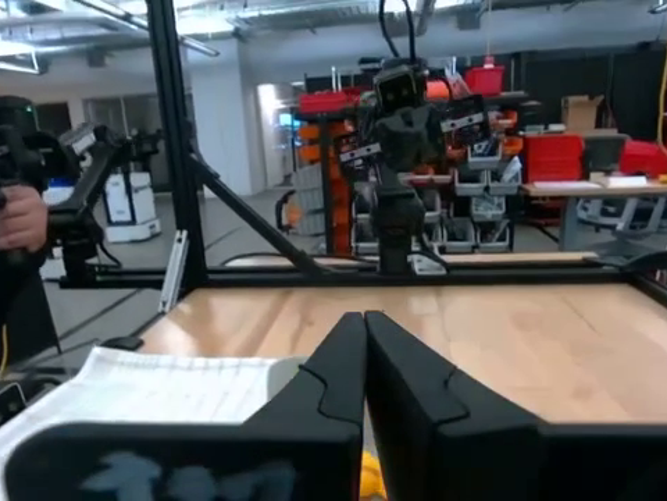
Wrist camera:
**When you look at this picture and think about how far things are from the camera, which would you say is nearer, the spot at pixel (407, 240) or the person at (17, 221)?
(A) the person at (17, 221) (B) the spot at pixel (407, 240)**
A

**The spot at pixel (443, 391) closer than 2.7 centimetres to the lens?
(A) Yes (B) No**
B

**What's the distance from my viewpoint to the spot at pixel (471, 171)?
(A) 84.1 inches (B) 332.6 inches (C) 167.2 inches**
A

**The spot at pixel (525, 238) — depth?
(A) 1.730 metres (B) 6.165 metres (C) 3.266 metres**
C

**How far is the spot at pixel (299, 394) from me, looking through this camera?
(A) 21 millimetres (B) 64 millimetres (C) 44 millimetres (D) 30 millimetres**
B

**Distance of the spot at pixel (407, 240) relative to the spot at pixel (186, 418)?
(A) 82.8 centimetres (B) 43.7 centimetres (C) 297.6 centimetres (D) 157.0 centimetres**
B

